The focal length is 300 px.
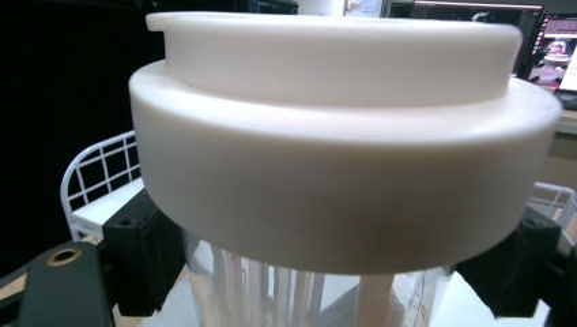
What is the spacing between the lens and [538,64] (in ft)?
5.062

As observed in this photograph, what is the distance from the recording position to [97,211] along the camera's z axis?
0.249 m
